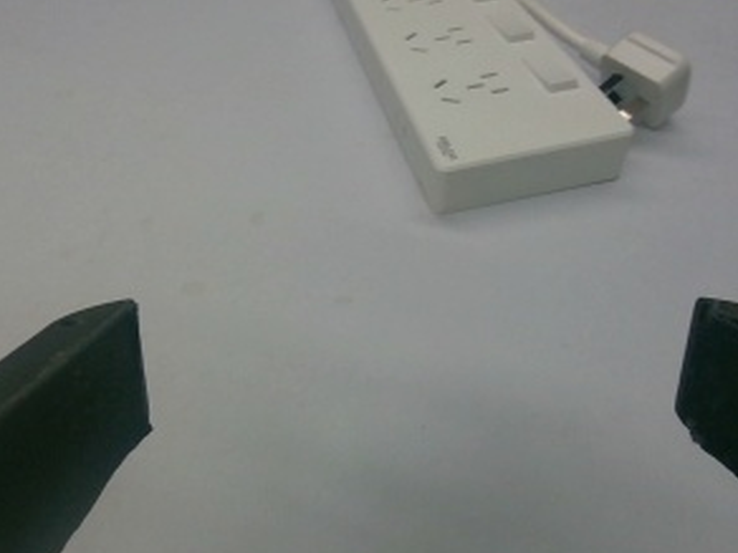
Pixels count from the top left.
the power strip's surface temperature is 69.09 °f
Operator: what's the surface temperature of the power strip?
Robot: 69.09 °f
Operator: For this image, determine the depth of point (x=534, y=18). Use m.
Robot: 0.302 m
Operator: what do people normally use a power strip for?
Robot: powering several devices from one outlet
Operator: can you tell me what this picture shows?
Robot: a white power strip with its plug beside it lies on a pale surface, with two dark gripper fingers at the left and right edges.
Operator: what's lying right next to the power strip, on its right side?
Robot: a white plug
